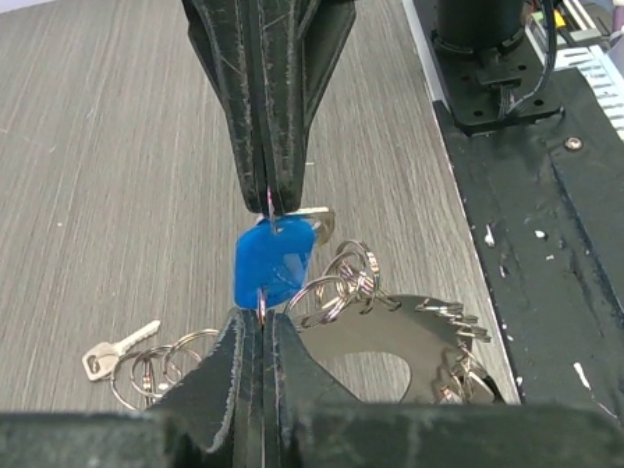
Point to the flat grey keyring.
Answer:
[429, 368]

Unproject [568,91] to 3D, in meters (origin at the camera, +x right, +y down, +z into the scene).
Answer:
(0.177, -0.098, 0.392)

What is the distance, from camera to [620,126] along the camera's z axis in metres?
0.368

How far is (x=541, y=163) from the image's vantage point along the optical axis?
0.360 metres

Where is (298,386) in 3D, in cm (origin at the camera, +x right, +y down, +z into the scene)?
(-0.2, 2.5, 9.1)

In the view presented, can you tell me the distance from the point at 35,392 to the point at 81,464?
0.333m

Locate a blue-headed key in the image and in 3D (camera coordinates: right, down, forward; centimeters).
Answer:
[273, 268], at (-1.0, 0.9, 14.4)

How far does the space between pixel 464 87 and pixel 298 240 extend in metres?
0.307

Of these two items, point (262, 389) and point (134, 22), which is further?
point (134, 22)

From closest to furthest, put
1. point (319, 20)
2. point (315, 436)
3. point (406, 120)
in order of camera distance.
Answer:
point (315, 436)
point (319, 20)
point (406, 120)

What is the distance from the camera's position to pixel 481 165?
0.369 meters

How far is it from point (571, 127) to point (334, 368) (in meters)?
0.226

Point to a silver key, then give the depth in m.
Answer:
[123, 346], 0.324 m

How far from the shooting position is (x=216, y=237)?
0.367 meters

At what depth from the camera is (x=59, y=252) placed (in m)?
0.383

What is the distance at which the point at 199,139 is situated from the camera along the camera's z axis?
1.426ft

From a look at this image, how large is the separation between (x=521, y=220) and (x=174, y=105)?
0.295 metres

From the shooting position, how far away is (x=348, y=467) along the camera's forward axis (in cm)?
3.2

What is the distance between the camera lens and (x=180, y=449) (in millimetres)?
36

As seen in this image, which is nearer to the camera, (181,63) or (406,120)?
(406,120)
